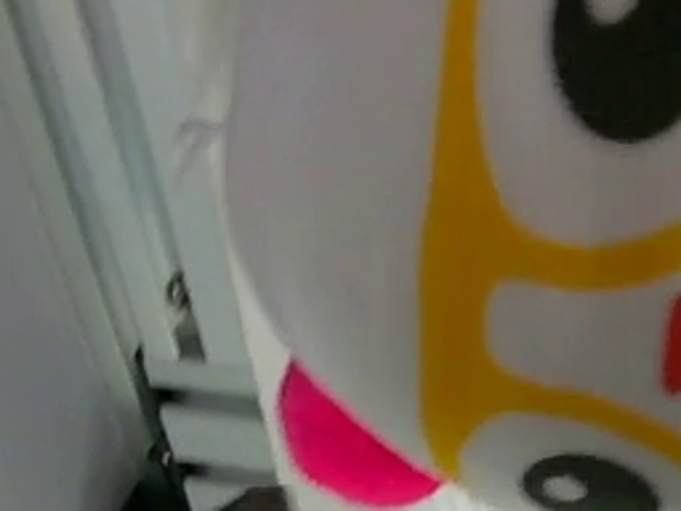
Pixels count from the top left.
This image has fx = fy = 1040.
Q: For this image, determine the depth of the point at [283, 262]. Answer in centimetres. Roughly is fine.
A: 13 centimetres
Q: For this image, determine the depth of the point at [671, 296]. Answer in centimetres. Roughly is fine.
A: 11 centimetres
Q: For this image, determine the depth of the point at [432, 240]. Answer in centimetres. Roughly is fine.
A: 12 centimetres
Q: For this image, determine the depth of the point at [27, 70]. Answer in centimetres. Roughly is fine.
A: 25 centimetres
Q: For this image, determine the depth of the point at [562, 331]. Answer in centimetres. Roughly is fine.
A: 12 centimetres
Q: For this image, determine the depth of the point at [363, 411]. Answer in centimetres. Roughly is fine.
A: 14 centimetres
